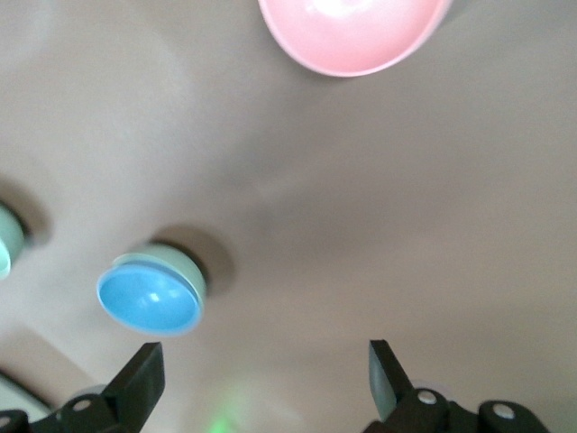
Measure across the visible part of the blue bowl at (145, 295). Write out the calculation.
Physical size ≈ 13.7 cm
Edges: (98, 280), (201, 315)
Size in the image = √((201 - 98)² + (315 - 280)²) = 109 px
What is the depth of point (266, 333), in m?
0.567
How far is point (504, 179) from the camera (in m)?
0.348
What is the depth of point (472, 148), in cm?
33.7
